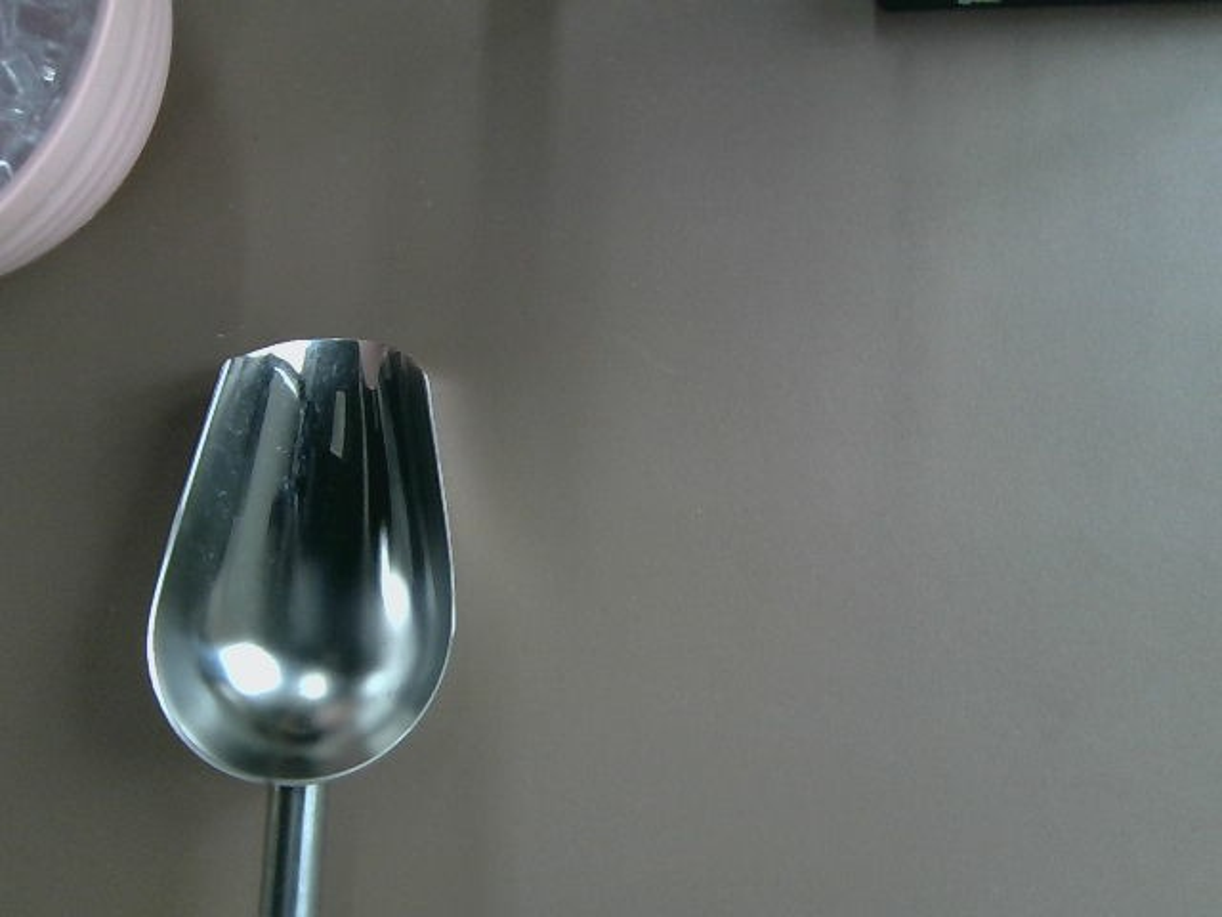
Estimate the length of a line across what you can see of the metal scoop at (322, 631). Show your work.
True size ≈ 9.6 cm
Edges: (156, 591), (447, 661)
Apparent size = √((447 - 156)² + (661 - 591)²) = 299 px
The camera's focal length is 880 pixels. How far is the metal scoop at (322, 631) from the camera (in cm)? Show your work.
Depth = focal length × true size / apparent size = 880 × 9.6 / 299 = 28.3 cm
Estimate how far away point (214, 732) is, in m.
0.281
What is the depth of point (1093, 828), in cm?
32.1
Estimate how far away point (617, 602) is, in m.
0.319
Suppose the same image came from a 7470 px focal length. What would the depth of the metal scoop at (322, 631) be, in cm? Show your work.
Depth = focal length × true size / apparent size = 7470 × 9.6 / 299 = 239.8 cm
